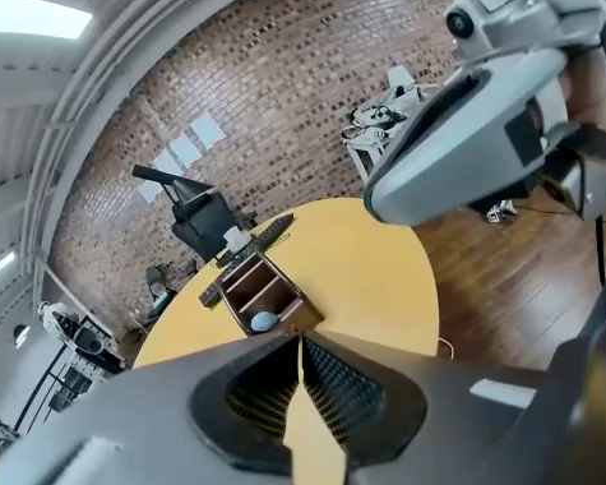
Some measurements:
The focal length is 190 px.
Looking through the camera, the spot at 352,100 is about 1442 mm away.
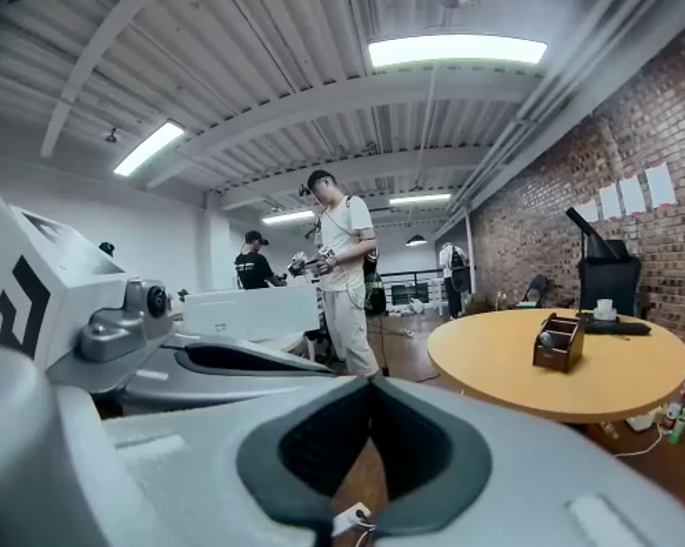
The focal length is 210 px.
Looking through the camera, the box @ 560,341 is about 360 mm away.
